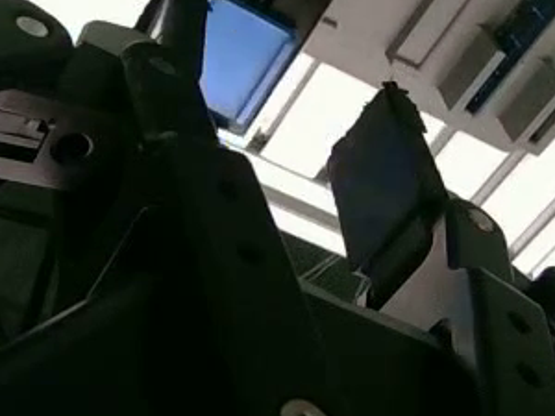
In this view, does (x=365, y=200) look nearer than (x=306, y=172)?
Yes

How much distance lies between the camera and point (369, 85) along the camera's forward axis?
1.149ft

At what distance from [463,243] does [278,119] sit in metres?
0.252

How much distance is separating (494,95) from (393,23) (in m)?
0.054

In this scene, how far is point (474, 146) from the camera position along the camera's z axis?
37.5 cm

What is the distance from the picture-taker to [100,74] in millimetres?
107

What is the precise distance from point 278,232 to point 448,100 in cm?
25.9

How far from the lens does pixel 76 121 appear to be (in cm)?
10.1

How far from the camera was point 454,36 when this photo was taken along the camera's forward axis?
0.323 m

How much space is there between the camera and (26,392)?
0.066 m

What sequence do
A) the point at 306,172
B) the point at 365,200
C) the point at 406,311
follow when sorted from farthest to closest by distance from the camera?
1. the point at 306,172
2. the point at 365,200
3. the point at 406,311

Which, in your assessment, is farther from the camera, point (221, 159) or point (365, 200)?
point (365, 200)

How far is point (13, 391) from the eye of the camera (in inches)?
2.57

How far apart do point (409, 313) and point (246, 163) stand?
38 millimetres

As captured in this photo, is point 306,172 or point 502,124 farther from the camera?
point 306,172

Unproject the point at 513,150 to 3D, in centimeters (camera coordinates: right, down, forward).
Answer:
(11.6, -2.9, 36.9)

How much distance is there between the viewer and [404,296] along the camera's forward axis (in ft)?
0.393

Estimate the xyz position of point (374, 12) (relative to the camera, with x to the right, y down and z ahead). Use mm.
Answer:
(43, -86, 318)

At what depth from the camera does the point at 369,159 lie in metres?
0.145

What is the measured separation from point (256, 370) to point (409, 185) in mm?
71

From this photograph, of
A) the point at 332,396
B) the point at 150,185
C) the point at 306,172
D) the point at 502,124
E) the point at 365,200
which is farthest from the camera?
the point at 306,172

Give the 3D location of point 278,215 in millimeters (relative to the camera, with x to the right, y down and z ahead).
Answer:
(0, 3, 395)
